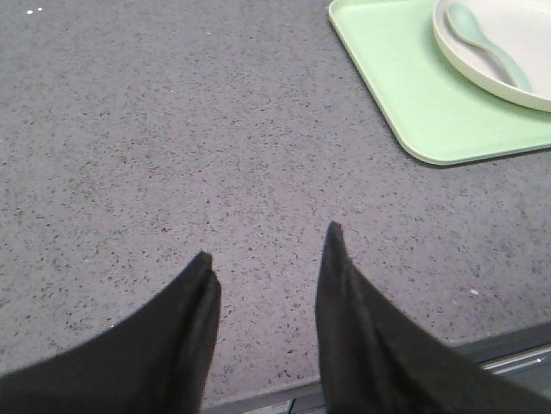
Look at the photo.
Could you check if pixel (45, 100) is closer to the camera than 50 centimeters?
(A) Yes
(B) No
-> (A)
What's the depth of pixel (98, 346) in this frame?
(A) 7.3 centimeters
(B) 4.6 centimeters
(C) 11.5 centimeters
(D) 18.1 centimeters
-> (A)
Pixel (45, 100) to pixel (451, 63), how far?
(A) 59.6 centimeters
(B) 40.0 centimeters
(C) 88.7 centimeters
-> (B)
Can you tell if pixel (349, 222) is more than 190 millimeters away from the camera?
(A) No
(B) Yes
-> (B)
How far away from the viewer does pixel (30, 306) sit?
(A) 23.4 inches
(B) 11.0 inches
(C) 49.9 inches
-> (B)
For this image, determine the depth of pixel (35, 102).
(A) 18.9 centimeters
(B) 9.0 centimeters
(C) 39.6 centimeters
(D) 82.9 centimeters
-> (C)
